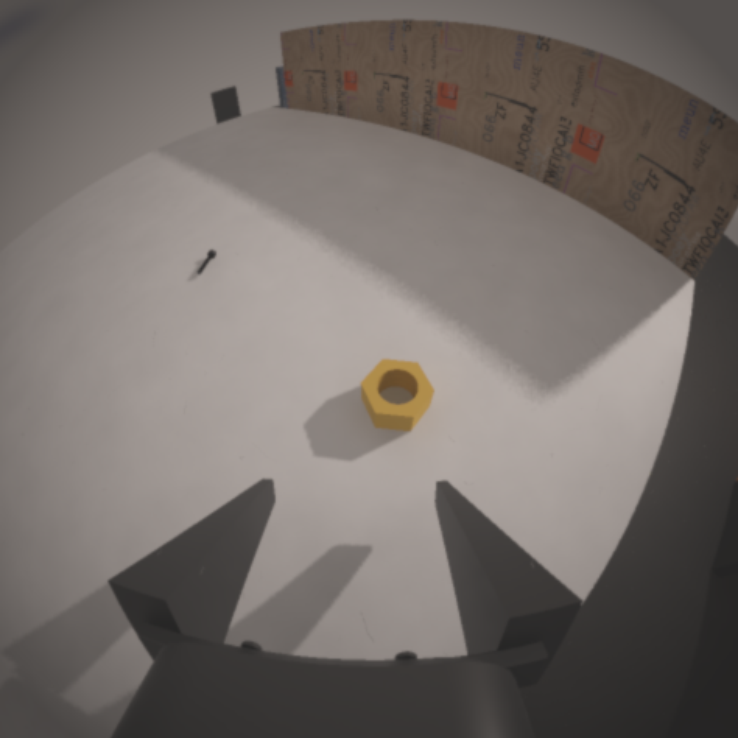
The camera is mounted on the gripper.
Is it a move to the right to line the TCP up with the nut? Answer yes or no.
Answer: yes
How much further along its pointing direction must the tool tip go to reach the level of the nut in centimeters? Reply in plain English.
Answer: 6.4 cm forward.
The gripper needs to line up with the spot at pixel (x=49, y=313); what side-to-side move does that take in centimeters? Reply in plain English.
Answer: Looks like 39.1 cm to the left.
What's the left-right separation from the fingertips to the spot at pixel (x=467, y=340) in centimeters? Reply in plain English.
Answer: 8.0 cm to the right, approximately.
